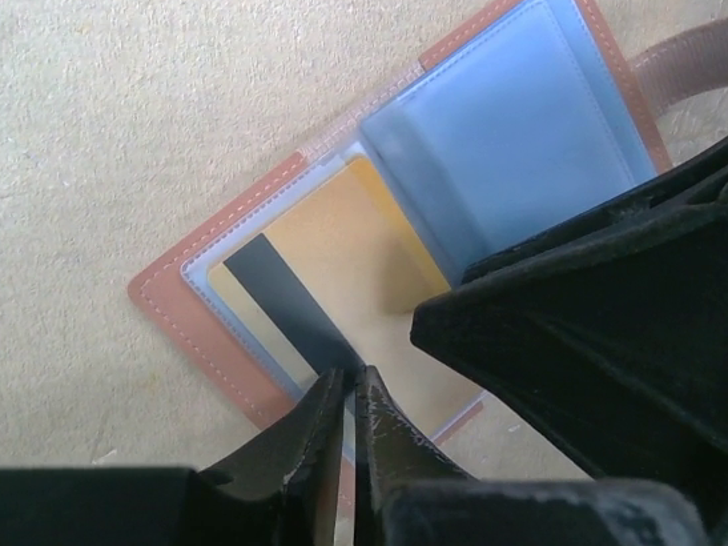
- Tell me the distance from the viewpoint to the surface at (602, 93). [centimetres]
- The surface at (602, 93) sits about 16.6 cm away.
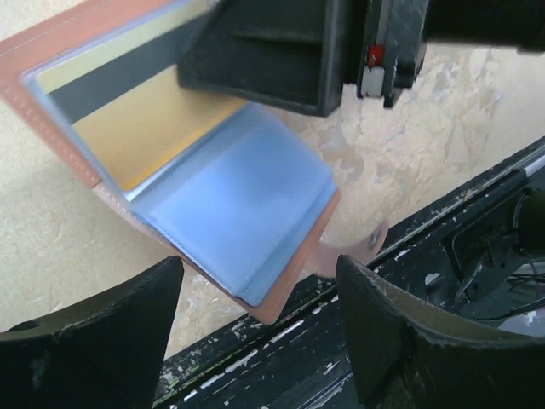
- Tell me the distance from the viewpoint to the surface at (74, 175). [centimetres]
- The surface at (74, 175) sits about 19.4 cm away.
